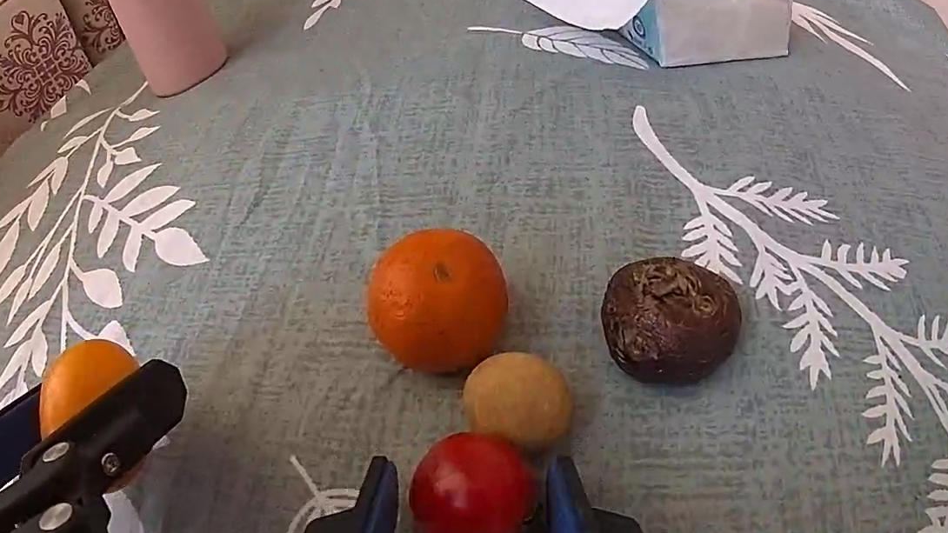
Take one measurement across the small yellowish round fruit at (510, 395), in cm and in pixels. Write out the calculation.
Actual span: about 2.7 cm
Edge pixels: (467, 379), (572, 418)
Span in the image = sqrt((572 - 467)^2 + (418 - 379)^2) = 112 px
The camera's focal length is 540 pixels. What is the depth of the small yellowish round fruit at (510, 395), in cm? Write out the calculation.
Distance = focal length * actual span / span in the image = 540 * 2.7 / 112 = 13.0 cm
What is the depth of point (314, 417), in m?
0.150
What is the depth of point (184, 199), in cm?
22.1
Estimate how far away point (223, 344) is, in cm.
17.1
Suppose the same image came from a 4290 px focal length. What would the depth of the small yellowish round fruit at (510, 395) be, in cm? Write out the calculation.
Distance = focal length * actual span / span in the image = 4290 * 2.7 / 112 = 103.4 cm
